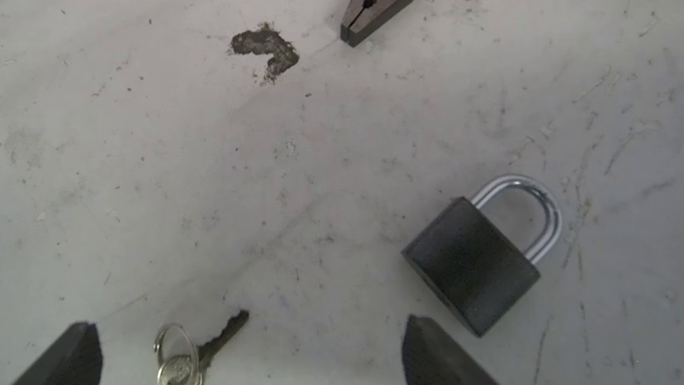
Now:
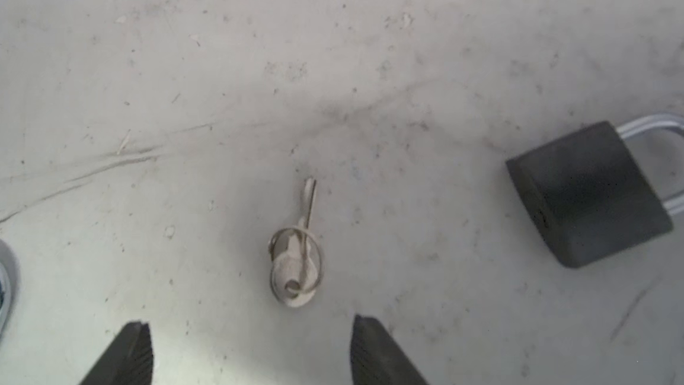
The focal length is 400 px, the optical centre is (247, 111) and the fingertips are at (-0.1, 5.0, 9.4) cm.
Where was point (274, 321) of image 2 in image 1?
out of view
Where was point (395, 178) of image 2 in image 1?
[318, 295]
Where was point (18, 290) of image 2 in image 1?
out of view
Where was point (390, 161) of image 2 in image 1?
[310, 281]
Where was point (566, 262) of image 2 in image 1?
[474, 331]
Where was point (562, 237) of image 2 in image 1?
[460, 311]
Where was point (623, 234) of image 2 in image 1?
[506, 292]
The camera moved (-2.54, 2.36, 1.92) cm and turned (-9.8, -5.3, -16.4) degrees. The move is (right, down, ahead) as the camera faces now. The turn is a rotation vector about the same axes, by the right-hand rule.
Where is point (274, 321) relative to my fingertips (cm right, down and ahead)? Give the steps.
Match in image 1: out of view, so can't triangulate
Depth ≈ 13.4 cm
Right of the camera ≈ 0.9 cm
Down from the camera ≈ 6.6 cm
From the fingertips = (right, down, depth) - fingertips = (0.9, 6.6, 13.4) - (-0.1, 5.0, 9.4) = (1.0, 1.6, 4.0) cm
Between the fingers? no
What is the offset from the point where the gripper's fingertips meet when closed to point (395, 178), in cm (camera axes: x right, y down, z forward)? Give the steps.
Match in image 1: (318, 295)
Lens distortion: small
Without the rotation = (318, 295) rotated by (9.8, 5.3, 16.4) degrees = (307, 237)
Shift in x = 307 - 395 = -88 px
Pixels from centre = 307 - 247 = 60 px
Depth = (focal length × move right - pixels from centre × move ahead) / shift = (400 × (-2.54) - 60 × 1.92) / (-88) = (-1016 - 115.2) / (-88) = -1131.2 / (-88) = 12.9 cm
Right of the camera ≈ 4.8 cm
Down from the camera ≈ 2.0 cm
From the fingertips = (right, down, depth) - fingertips = (4.8, 2.0, 12.9) - (-0.1, 5.0, 9.4) = (4.9, -3.0, 3.5) cm
Between the fingers? no
